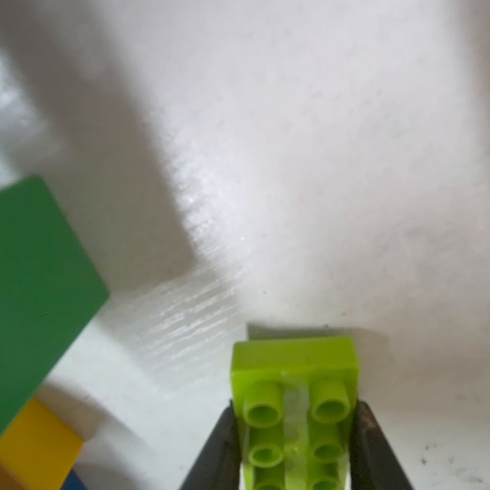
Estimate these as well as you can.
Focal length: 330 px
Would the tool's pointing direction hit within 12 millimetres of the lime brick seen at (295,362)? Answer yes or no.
no
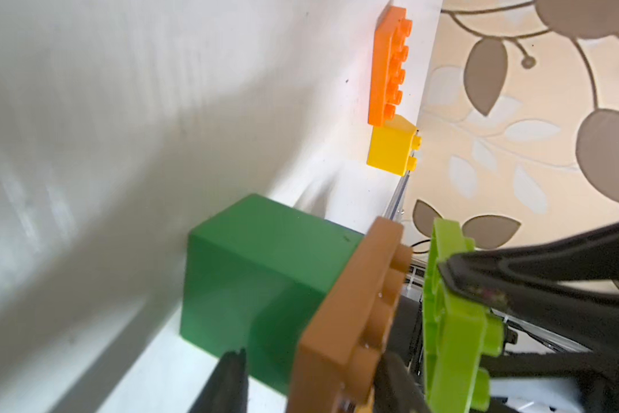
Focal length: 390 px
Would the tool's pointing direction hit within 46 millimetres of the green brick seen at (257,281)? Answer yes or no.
yes
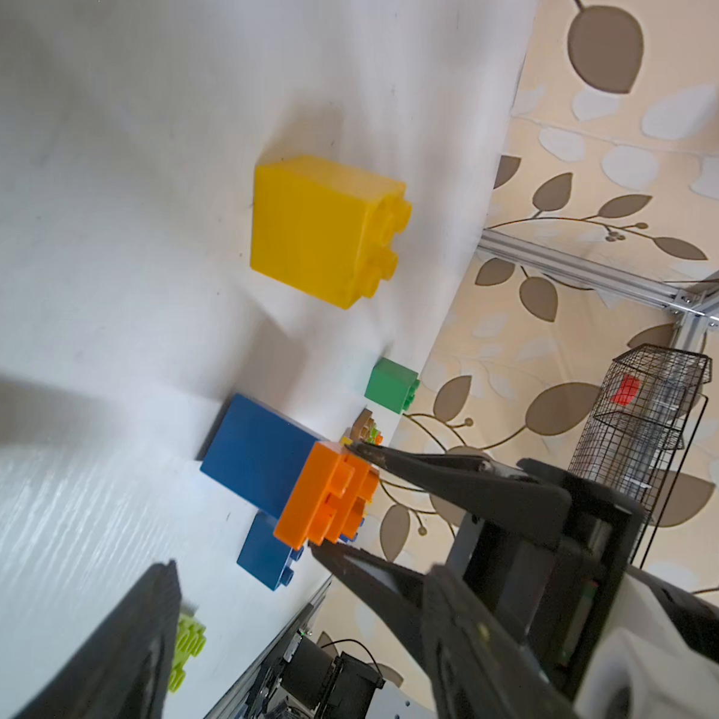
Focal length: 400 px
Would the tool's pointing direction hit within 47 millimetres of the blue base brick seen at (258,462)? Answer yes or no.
yes
